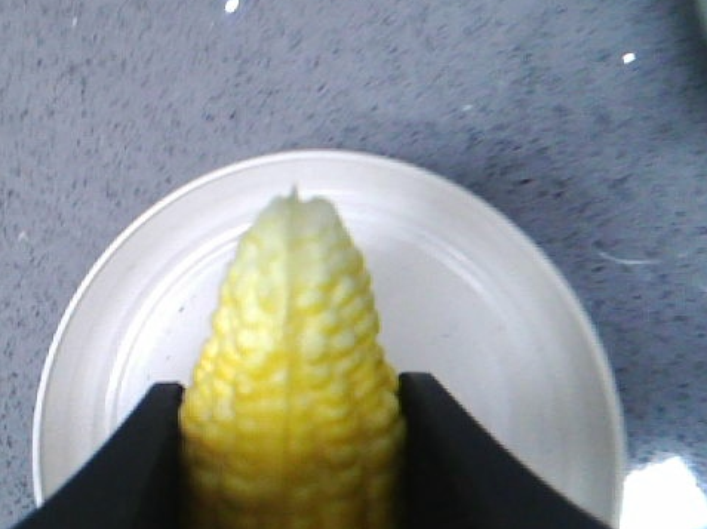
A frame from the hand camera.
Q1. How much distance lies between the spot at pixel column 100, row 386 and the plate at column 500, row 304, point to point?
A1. approx 14.7 cm

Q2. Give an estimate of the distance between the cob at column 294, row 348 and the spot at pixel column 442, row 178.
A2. Somewhere around 16.3 cm.

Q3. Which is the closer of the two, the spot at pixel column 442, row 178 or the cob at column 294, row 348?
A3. The cob at column 294, row 348 is nearer.

